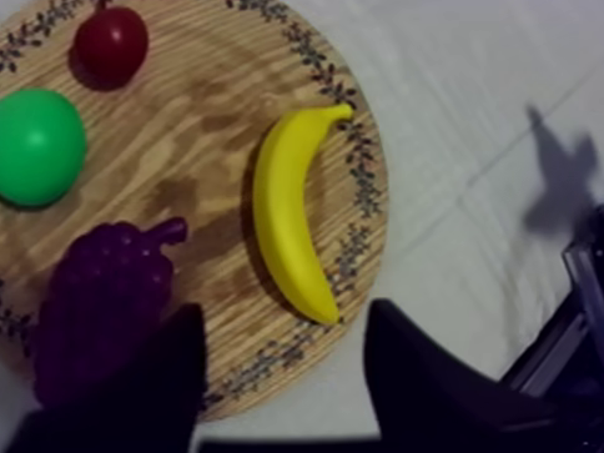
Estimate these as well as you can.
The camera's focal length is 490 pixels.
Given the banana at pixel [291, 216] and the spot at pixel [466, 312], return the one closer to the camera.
The banana at pixel [291, 216]
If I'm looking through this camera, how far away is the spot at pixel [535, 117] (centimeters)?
46.0cm
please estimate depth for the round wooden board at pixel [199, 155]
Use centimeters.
33.2cm
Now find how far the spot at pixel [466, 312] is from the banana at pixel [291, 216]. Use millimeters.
184mm
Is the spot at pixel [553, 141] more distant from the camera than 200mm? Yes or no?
Yes
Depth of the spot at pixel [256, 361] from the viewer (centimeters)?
32.1cm
